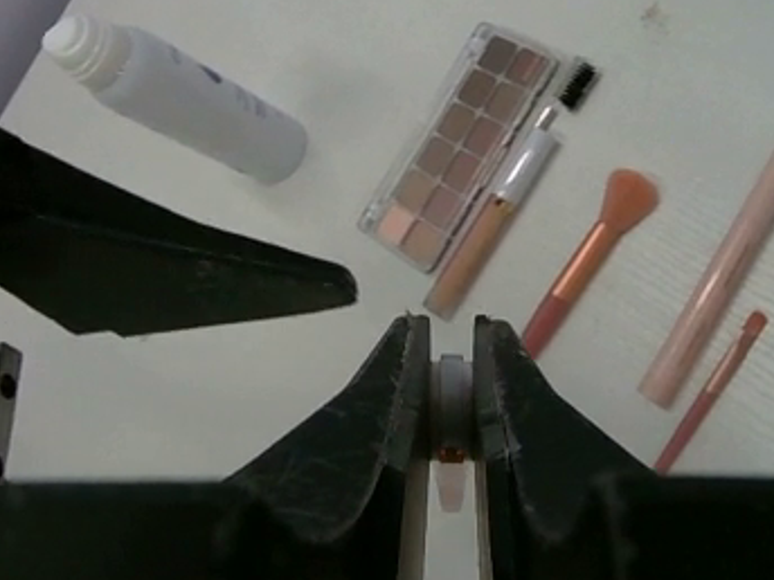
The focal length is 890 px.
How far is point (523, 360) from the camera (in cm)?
11.9
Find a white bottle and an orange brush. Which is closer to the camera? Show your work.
White bottle: pixel (176, 100), depth ≈ 45.2 cm
Orange brush: pixel (590, 264), depth ≈ 40.7 cm
Compare the depths: 40.7 < 45.2
Closer: orange brush
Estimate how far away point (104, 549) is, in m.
0.032
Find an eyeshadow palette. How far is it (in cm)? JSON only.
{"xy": [460, 133], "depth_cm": 46.8}
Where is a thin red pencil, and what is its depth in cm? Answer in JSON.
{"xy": [705, 394], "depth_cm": 36.5}
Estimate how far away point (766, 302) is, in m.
0.365
